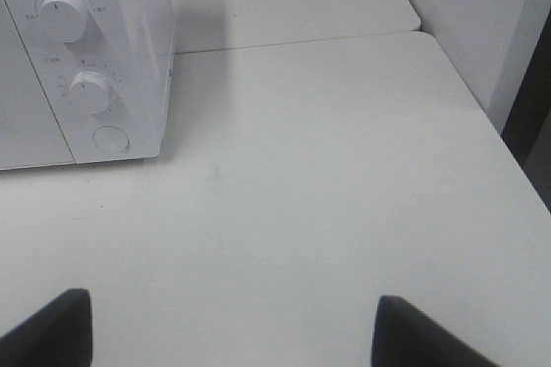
what sideways move puts the gripper in line with the round button at column 109, row 138?
12.2 cm to the left to line up with the round button at column 109, row 138.
How far does the camera sit from the round button at column 109, row 138?
I'd say 50.0 cm.
